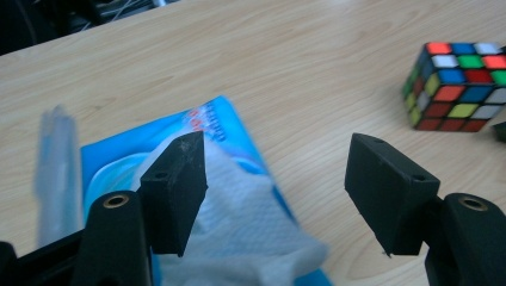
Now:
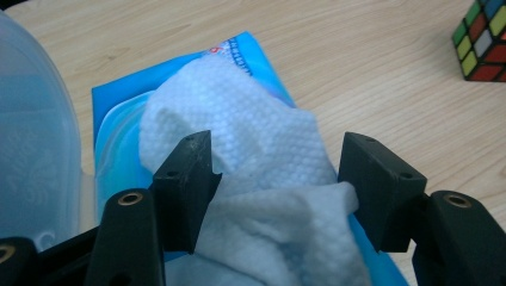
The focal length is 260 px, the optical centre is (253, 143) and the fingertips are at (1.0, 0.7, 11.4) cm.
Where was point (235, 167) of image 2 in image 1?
[210, 227]
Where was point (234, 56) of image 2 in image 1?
[210, 119]
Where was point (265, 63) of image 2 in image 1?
[237, 125]
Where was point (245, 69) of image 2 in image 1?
[219, 132]
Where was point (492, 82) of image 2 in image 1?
[435, 131]
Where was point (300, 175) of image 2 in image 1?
[265, 229]
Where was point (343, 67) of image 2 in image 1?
[310, 117]
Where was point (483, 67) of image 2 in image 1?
[426, 119]
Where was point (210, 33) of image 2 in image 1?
[191, 85]
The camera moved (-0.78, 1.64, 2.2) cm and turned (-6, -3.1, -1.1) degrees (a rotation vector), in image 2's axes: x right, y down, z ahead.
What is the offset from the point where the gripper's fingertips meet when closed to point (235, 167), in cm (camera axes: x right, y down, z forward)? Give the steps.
Same point in image 1: (210, 227)
Lens distortion: small
With the camera's turn undone = (210, 227) rotated by (6, 3.1, 1.1) degrees = (224, 197)
Shift in y = 197 - 167 = 30 px
Pixels from centre = 197 - 143 = 54 px
Depth = (focal length · move down - pixels from centre · move ahead) / shift = (260 · 1.64 - 54 · 2.2) / 30 = (426.4 - 118.8) / 30 = 307.6 / 30 = 10.3 cm
Right of the camera = (x - centre x) · depth / focal length = (235 - 253) · 10.3 / 260 = -0.7 cm
Down from the camera = (y - centre y) · depth / focal length = (167 - 143) · 10.3 / 260 = 1.0 cm
Offset = (right, down, depth) - fingertips = (-0.7, 1.0, 10.3) - (1.0, 0.7, 11.4) = (-1.7, 0.3, -1.1) cm
Between the fingers? yes
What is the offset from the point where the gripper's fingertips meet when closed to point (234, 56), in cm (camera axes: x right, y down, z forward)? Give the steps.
Same point in image 1: (210, 119)
Lens distortion: small
With the camera's turn undone = (210, 119) rotated by (6, 3.1, 1.1) degrees = (225, 91)
Shift in y = 91 - 56 = 35 px
Pixels from centre = 91 - 143 = -52 px
Depth = (focal length · move down - pixels from centre · move ahead) / shift = (260 · 1.64 - (-52) · 2.2) / 35 = (426.4 - (-114.4)) / 35 = 540.8 / 35 = 15.5 cm
Right of the camera = (x - centre x) · depth / focal length = (234 - 253) · 15.5 / 260 = -1.1 cm
Down from the camera = (y - centre y) · depth / focal length = (56 - 143) · 15.5 / 260 = -5.2 cm
Offset = (right, down, depth) - fingertips = (-1.1, -5.2, 15.5) - (1.0, 0.7, 11.4) = (-2.1, -5.9, 4.1) cm
Between the fingers? no
